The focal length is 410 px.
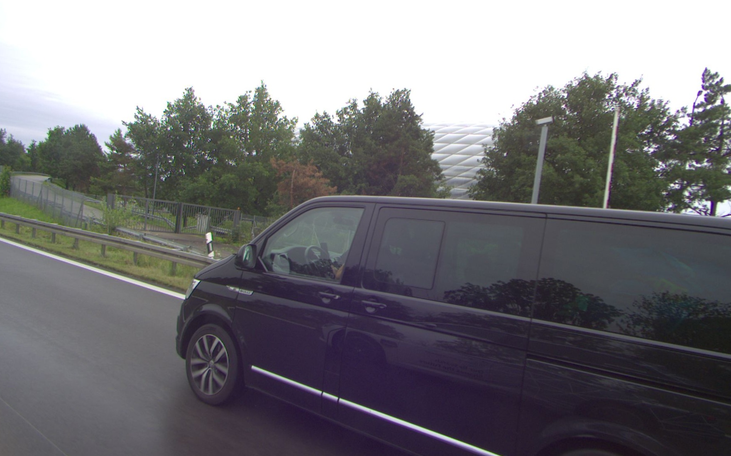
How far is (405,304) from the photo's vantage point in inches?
104

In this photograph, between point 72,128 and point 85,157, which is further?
point 72,128

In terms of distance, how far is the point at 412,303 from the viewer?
267 centimetres

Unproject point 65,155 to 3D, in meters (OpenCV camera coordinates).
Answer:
(-51.77, -11.97, 71.69)

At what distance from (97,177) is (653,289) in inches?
2975

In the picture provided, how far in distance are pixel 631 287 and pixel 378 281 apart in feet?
5.22

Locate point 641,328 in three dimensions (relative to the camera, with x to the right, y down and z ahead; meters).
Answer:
(1.37, 0.48, 2.01)

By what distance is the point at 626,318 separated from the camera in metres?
1.93

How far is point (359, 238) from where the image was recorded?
3.10 m

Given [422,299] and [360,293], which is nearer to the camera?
[422,299]

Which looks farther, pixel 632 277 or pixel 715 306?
pixel 632 277

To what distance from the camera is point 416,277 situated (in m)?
2.98

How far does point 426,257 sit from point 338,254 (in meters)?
0.66

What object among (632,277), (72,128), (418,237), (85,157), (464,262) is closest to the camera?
(632,277)

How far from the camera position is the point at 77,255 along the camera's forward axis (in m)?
13.0

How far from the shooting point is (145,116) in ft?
148

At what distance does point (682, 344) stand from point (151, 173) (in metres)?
47.1

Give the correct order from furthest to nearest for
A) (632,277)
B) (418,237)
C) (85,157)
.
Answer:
(85,157)
(418,237)
(632,277)

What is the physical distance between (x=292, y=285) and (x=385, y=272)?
0.87 meters

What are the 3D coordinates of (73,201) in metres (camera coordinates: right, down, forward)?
(-15.86, -1.37, 22.45)

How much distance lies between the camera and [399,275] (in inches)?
160

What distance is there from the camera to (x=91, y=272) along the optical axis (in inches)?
400

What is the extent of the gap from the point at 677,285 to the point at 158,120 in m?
46.8
